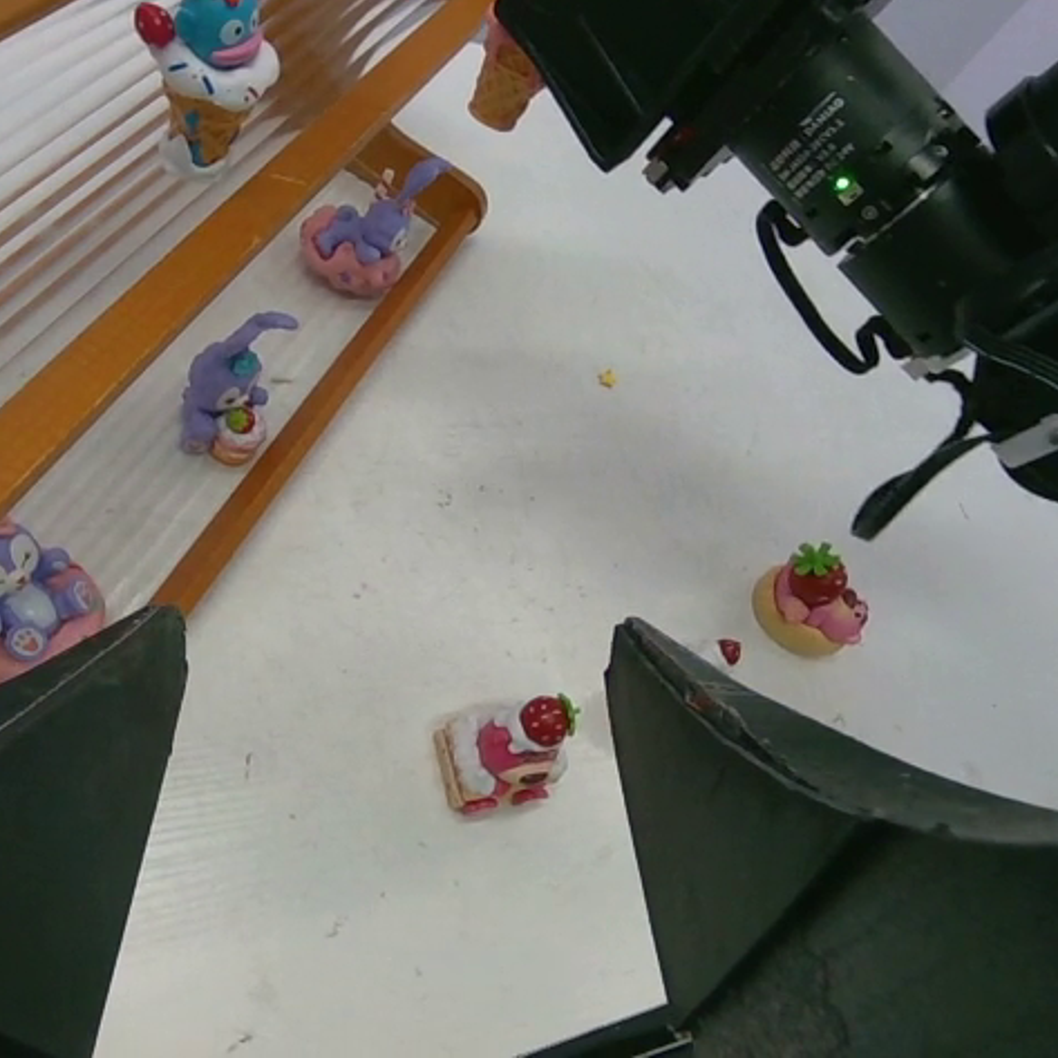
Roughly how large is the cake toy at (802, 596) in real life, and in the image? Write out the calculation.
Real size ≈ 6.0 cm
Opposite edges: (784, 563), (835, 653)
Size in the image = √((835 - 784)² + (653 - 563)²) = 103 px
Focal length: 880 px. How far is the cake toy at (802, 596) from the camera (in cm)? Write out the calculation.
Depth = focal length × real size / size in the image = 880 × 6.0 / 103 = 51.3 cm
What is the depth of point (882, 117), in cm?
27.7
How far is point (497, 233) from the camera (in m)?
0.62
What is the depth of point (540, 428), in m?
0.54
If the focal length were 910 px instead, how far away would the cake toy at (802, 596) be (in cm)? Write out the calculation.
Depth = focal length × real size / size in the image = 910 × 6.0 / 103 = 53.0 cm
